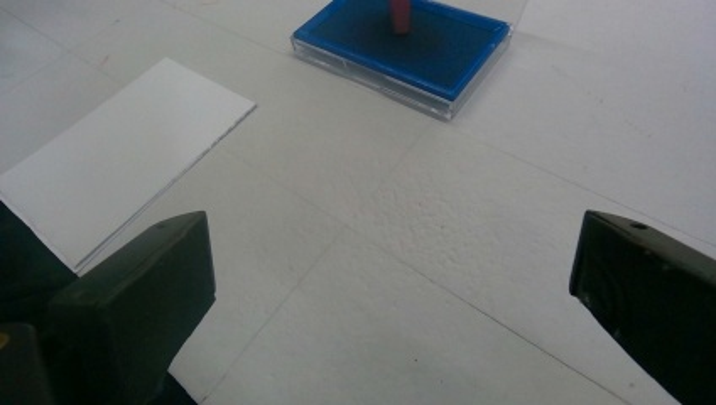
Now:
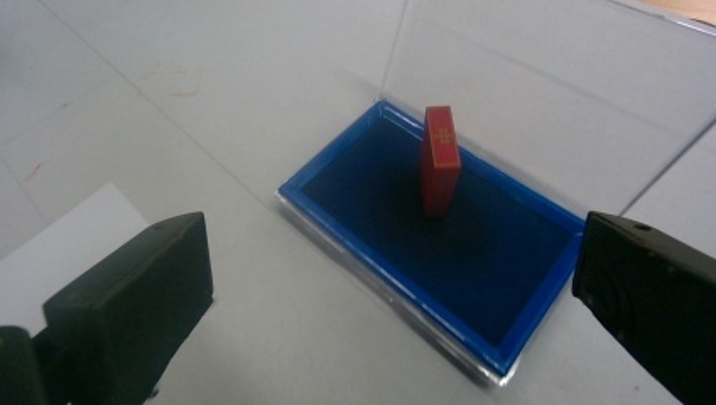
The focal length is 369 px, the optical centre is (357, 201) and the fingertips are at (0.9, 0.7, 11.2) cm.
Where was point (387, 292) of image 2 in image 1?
[375, 79]
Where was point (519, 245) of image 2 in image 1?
[457, 40]
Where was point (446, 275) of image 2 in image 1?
[413, 60]
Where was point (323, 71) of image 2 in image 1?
out of view
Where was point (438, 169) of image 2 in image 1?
out of view
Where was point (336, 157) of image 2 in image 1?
[331, 13]
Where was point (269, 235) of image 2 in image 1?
[289, 70]
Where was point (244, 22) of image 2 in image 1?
out of view
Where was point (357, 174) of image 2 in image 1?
[346, 20]
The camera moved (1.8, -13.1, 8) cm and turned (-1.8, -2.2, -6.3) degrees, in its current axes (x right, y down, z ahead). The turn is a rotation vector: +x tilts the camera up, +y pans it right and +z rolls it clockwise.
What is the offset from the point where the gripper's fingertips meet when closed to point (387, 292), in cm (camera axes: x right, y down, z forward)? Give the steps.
In image 1: (375, 79)
Lens distortion: small
Without the rotation = (375, 79) rotated by (1.8, 2.2, 6.3) degrees = (404, 69)
Disparity in y = 69 - 292 = -223 px
Pixels from centre = 69 - 201 = -132 px
Depth = (focal length × move down - pixels from centre × move ahead) / disparity = (369 × (-13.1) - (-132) × 8) / (-223) = (-4833.9 - (-1056)) / (-223) = -3777.9 / (-223) = 16.9 cm
Right of the camera = (x - centre x) × depth / focal length = (387 - 357) × 16.9 / 369 = 1.4 cm
Down from the camera = (y - centre y) × depth / focal length = (292 - 201) × 16.9 / 369 = 4.2 cm
From the fingertips = (right, down, depth) - fingertips = (1.4, 4.2, 16.9) - (0.9, 0.7, 11.2) = (0.5, 3.5, 5.7) cm
Between the fingers? no
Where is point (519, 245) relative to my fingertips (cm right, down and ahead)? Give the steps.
In image 1: (457, 40)
Lens distortion: small
Without the rotation = (457, 40) rotated by (1.8, 2.2, 6.3) degrees = (492, 37)
Disparity in y = 37 - 245 = -208 px
Pixels from centre = 37 - 201 = -164 px
Depth = (focal length × move down - pixels from centre × move ahead) / disparity = (369 × (-13.1) - (-164) × 8) / (-208) = (-4833.9 - (-1312)) / (-208) = -3521.9 / (-208) = 16.9 cm
Right of the camera = (x - centre x) × depth / focal length = (519 - 357) × 16.9 / 369 = 7.4 cm
Down from the camera = (y - centre y) × depth / focal length = (245 - 201) × 16.9 / 369 = 2.0 cm
From the fingertips = (right, down, depth) - fingertips = (7.4, 2.0, 16.9) - (0.9, 0.7, 11.2) = (6.5, 1.3, 5.7) cm
Between the fingers? no
